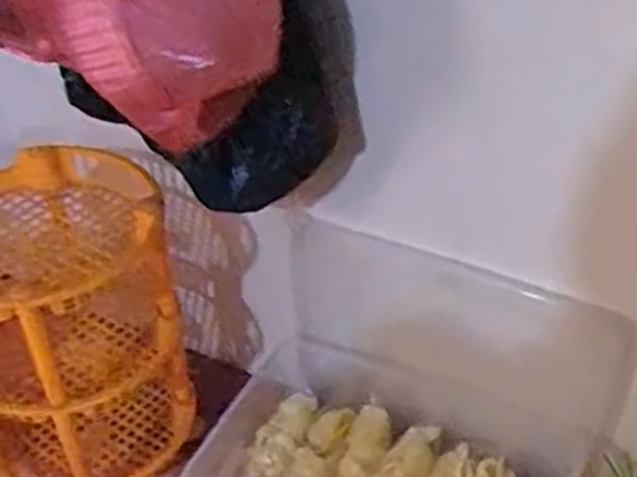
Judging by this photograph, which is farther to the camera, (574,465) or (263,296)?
(263,296)

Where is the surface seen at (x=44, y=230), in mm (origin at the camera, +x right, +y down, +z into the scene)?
(-265, -7, 856)

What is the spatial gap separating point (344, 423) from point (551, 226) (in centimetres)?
32.6

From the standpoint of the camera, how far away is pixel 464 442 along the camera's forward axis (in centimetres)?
91.6

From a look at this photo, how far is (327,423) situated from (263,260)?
19.8cm

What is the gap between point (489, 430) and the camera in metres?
0.93

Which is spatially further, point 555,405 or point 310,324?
point 310,324

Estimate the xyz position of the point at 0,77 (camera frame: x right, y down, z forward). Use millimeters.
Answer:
(-505, -256, 1425)

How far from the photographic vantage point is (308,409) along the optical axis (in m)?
0.96

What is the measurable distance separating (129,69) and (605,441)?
583mm

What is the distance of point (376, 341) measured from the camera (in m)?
0.97

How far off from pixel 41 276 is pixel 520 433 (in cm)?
52.0

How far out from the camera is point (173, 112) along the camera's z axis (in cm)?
67.0

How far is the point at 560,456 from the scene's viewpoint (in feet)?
2.90

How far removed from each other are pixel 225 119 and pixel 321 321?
35.3cm

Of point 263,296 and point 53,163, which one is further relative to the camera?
point 263,296

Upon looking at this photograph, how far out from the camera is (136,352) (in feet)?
3.03

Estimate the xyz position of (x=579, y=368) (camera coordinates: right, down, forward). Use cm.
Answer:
(26.5, 13.3, 84.1)

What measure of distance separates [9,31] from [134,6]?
0.557ft

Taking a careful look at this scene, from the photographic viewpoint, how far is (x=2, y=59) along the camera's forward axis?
1357 millimetres

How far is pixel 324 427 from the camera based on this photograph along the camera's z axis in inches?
37.36
